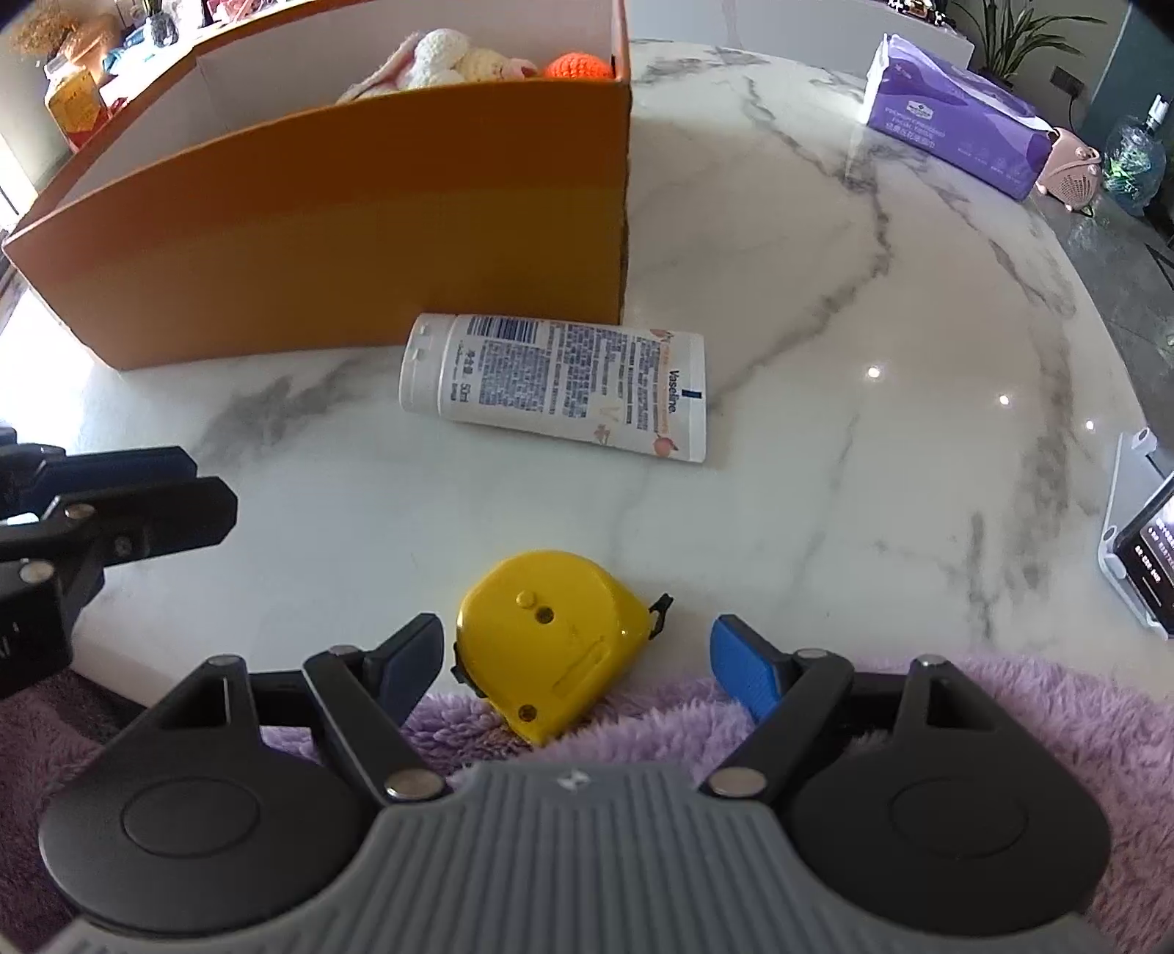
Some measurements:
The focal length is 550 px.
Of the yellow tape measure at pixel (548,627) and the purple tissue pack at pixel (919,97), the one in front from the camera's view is the yellow tape measure.
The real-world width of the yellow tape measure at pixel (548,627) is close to 0.047 m.
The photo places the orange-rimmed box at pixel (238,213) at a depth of 0.148 m.
